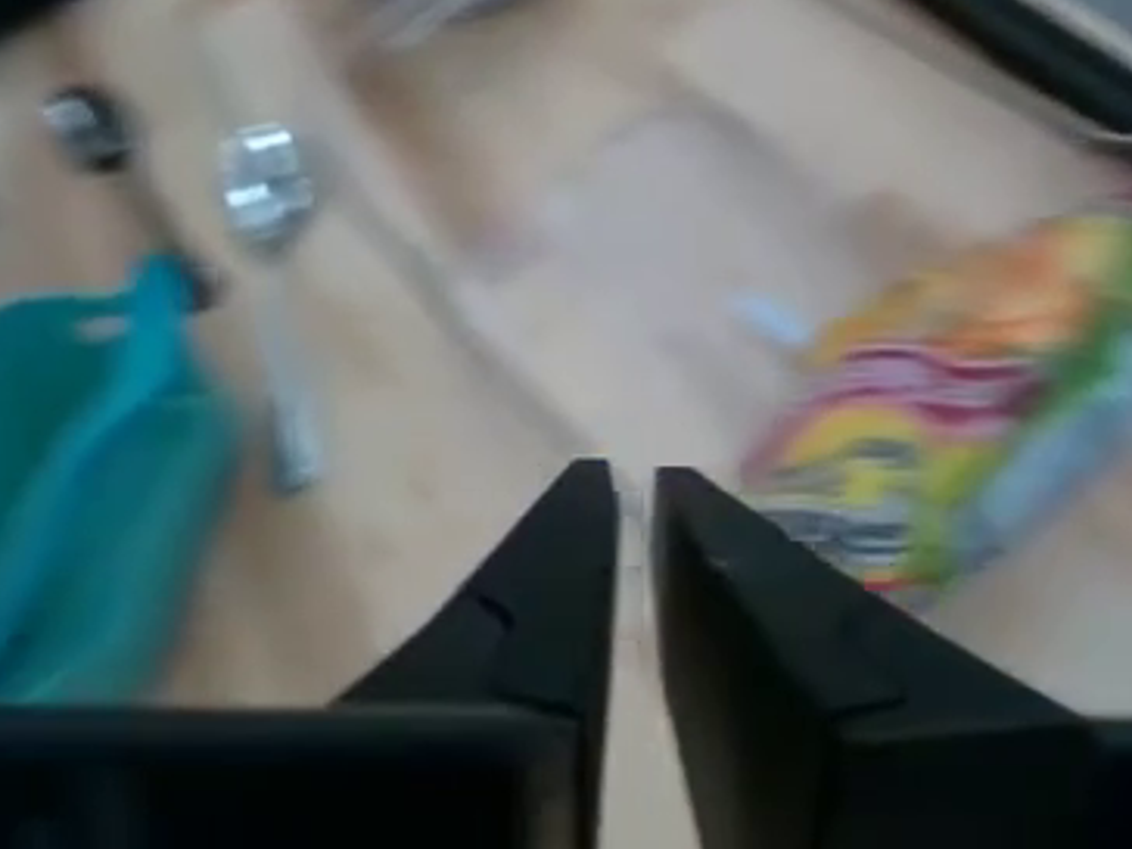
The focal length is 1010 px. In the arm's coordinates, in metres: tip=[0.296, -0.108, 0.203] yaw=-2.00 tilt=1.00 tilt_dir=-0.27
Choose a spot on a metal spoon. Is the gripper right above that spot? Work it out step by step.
Metal spoon: pixel (269, 185)
Going straight down, the gripper lands at: (764, 838)
Gap right in the picture ≈ -0.184 m
Gap up in the picture ≈ 0.268 m
Picture right, in the arm's axes = (cos(yaw), sin(yaw)) = (cos(-2.00), sin(-2.00)) = (-0.416, -0.909)
Picture up, in the arm's axes = (-sin(yaw), cos(yaw)) = (0.909, -0.416)
Move = gap right · picture right + gap up · picture up = -0.184 · (-0.416, -0.909) + 0.268 · (0.909, -0.416) = (0.320, 0.056) m
New position = tip + move = (0.296, -0.108) + (0.320, 0.056) = (0.616, -0.052) m
Distance to move = √(0.320² + 0.056²) = 0.325 m
Lined up (within 0.02 m)? 0.325 ≥ 0.02, so no
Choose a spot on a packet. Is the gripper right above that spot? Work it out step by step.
Packet: pixel (987, 380)
Going straight down, the gripper lands at: (764, 838)
Gap right in the picture ≈ 0.064 m
Gap up in the picture ≈ 0.073 m
Picture right, in the arm's axes = (cos(yaw), sin(yaw)) = (cos(-2.00), sin(-2.00)) = (-0.416, -0.909)
Picture up, in the arm's axes = (-sin(yaw), cos(yaw)) = (0.909, -0.416)
Move = gap right · picture right + gap up · picture up = 0.064 · (-0.416, -0.909) + 0.073 · (0.909, -0.416) = (0.040, -0.089) m
New position = tip + move = (0.296, -0.108) + (0.040, -0.089) = (0.336, -0.197) m
Distance to move = √(0.040² + (-0.089)²) = 0.098 m
Lined up (within 0.02 m)? 0.098 ≥ 0.02, so no
